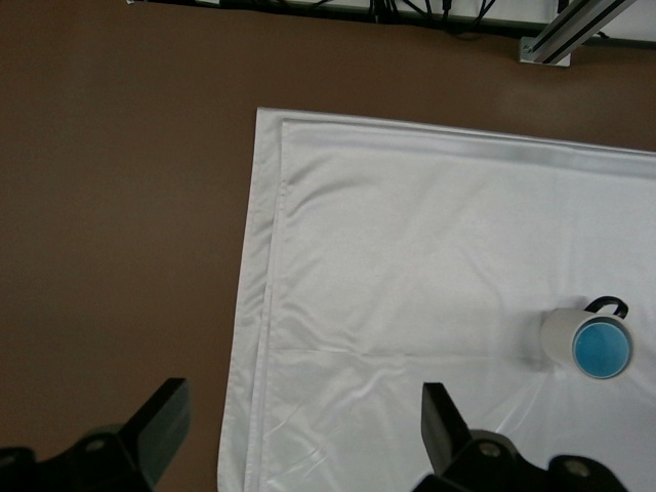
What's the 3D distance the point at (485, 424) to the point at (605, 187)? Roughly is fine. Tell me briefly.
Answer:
0.42 meters
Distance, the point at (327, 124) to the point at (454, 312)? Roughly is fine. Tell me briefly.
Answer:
Just about 0.35 meters.
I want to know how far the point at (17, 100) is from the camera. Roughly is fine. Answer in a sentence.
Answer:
It's 0.61 meters away.
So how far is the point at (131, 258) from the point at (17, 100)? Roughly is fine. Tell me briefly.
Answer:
Straight line: 0.30 meters.
